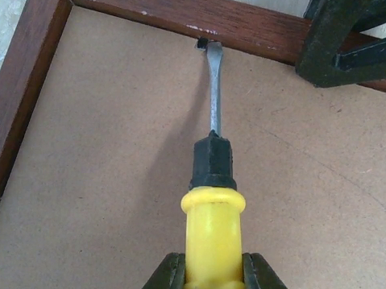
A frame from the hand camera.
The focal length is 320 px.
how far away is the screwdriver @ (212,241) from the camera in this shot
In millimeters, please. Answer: 82 mm
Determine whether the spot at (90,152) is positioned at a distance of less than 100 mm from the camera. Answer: nope
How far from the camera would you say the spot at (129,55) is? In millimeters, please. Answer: 139 mm
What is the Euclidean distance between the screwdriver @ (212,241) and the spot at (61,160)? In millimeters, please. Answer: 87 mm
